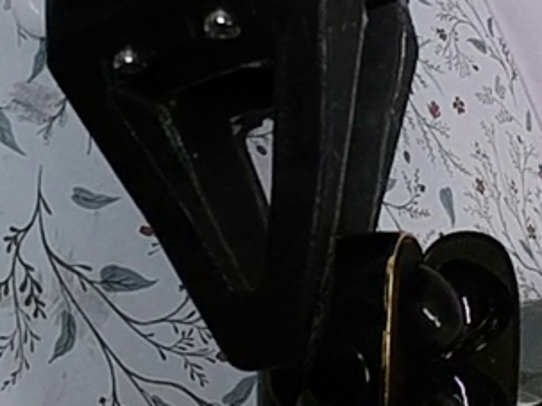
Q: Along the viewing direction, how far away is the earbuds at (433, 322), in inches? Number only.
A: 4.1
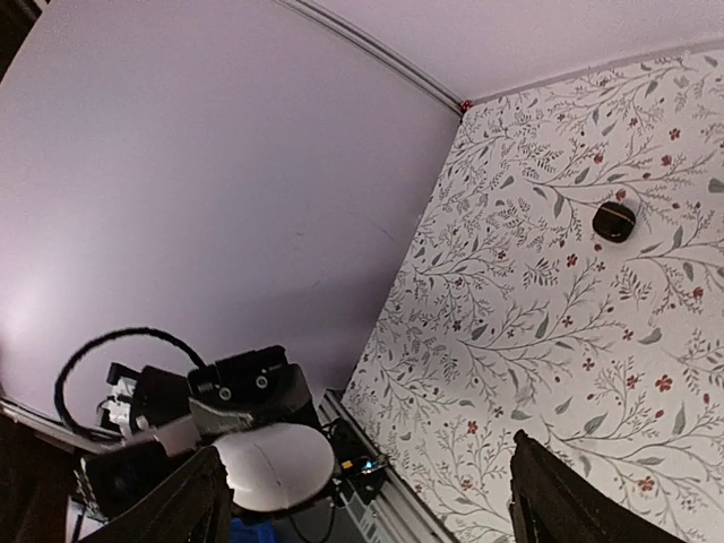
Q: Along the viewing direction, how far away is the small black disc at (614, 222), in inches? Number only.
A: 14.6
